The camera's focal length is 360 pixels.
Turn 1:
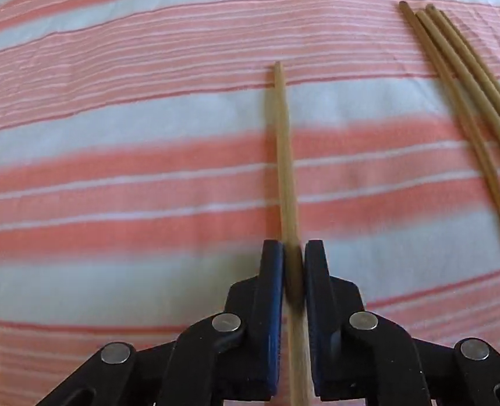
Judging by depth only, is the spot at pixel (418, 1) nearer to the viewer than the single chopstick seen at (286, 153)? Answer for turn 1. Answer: Nope.
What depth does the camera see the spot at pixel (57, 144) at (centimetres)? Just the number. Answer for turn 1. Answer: 16.1
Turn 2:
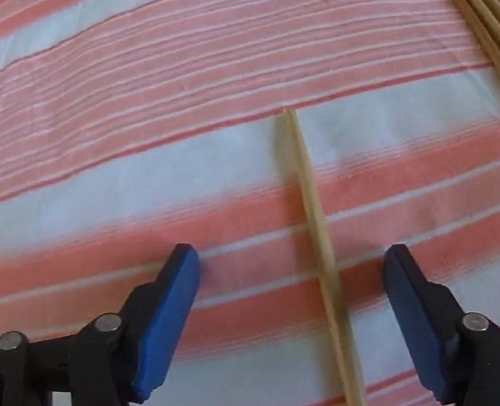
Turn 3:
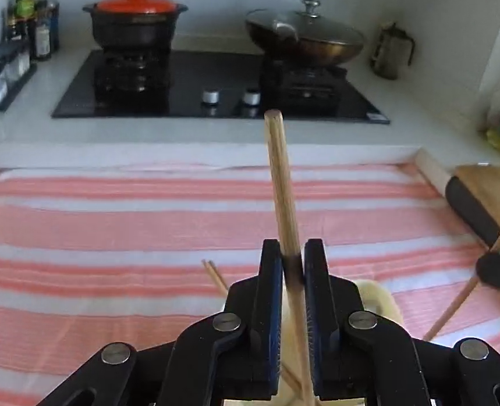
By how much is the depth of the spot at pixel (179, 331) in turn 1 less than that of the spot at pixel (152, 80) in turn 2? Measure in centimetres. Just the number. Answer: 2.7
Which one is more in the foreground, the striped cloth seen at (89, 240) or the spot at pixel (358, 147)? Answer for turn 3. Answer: striped cloth seen at (89, 240)
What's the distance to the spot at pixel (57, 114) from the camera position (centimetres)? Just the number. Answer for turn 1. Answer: 17.0
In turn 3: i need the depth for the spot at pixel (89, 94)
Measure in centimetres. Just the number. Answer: 70.0
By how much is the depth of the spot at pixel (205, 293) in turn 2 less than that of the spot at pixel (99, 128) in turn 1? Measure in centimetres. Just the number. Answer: 4.1
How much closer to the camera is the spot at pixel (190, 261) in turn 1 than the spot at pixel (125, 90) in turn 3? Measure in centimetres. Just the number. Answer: 60.3
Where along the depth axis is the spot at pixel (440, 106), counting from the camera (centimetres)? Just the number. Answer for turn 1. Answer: 15.7
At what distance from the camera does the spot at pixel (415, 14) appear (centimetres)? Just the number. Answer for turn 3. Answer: 96.6
